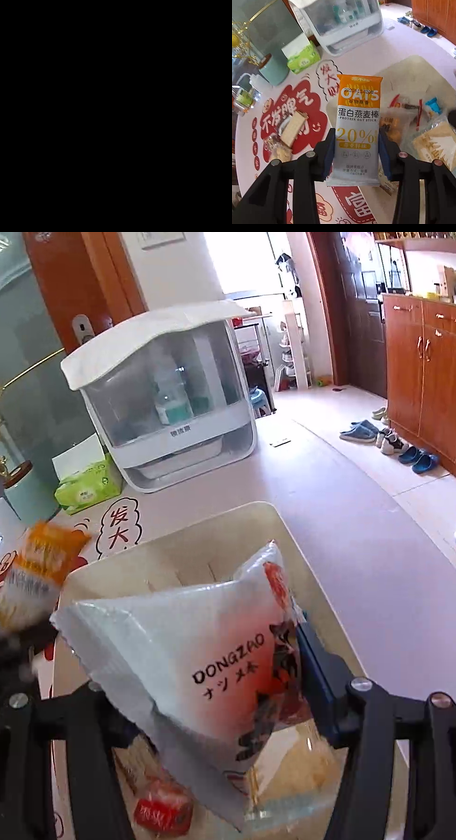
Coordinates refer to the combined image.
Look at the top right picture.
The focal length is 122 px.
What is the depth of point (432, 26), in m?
1.301
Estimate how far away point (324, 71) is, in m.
0.425
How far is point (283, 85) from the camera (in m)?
0.475
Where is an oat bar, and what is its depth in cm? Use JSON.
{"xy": [357, 125], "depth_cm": 10.8}
